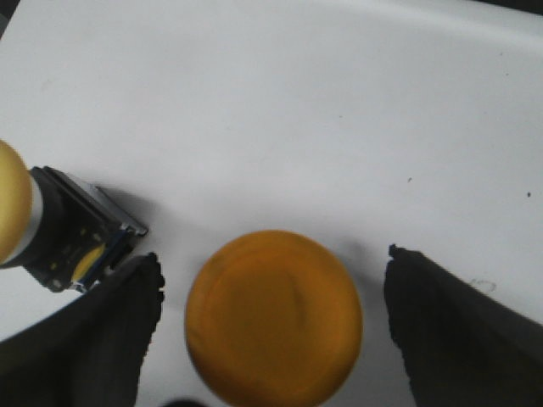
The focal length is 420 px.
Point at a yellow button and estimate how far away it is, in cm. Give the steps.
Pixel: (274, 315)
Edges: (185, 318), (361, 318)
Size in pixels = 361 − 185 = 176 px
Physical size ≈ 3.8 cm
Depth = focal length × physical size ÷ size in pixels = 420 × 3.8 ÷ 176 = 9.1 cm
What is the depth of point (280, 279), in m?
0.090
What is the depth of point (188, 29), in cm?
19.2
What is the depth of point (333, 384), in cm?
8.6
